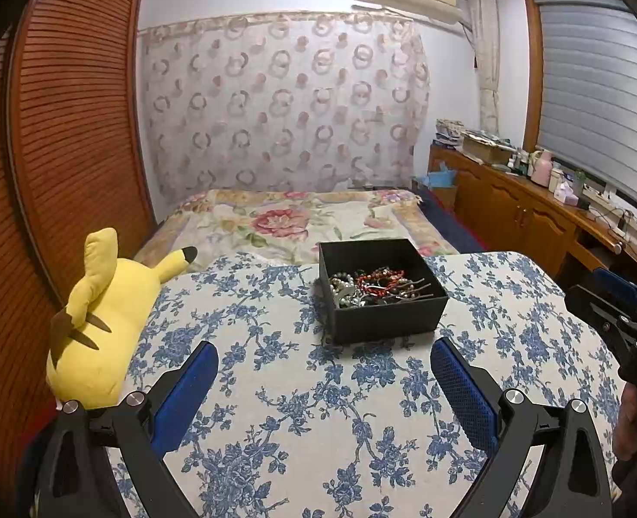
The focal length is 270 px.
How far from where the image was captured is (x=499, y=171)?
1393mm

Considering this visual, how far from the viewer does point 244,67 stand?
1.565 m

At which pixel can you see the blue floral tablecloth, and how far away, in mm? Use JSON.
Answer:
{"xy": [282, 427], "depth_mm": 203}

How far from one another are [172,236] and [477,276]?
3.492 feet

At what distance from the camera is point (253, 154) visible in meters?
1.947

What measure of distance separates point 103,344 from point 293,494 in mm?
452

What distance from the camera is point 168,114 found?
162.5 cm

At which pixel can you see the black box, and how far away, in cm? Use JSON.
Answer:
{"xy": [385, 319], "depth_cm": 26.7}

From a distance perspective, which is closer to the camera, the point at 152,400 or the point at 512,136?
the point at 152,400

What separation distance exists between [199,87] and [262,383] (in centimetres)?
213.6

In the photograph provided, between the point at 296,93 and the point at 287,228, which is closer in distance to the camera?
the point at 287,228

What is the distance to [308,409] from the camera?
21.9cm

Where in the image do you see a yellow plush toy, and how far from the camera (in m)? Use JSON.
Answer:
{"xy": [101, 319], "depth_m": 0.406}

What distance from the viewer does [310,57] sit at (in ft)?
5.237

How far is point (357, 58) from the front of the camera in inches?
64.00

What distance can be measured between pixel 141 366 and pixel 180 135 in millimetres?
2066

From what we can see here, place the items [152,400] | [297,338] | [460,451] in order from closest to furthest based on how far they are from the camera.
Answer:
1. [152,400]
2. [460,451]
3. [297,338]

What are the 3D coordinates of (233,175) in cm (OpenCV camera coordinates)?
(-68.7, -67.7, 200.3)

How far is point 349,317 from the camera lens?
25.7 cm

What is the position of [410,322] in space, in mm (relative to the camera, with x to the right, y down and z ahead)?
(102, 70, 277)
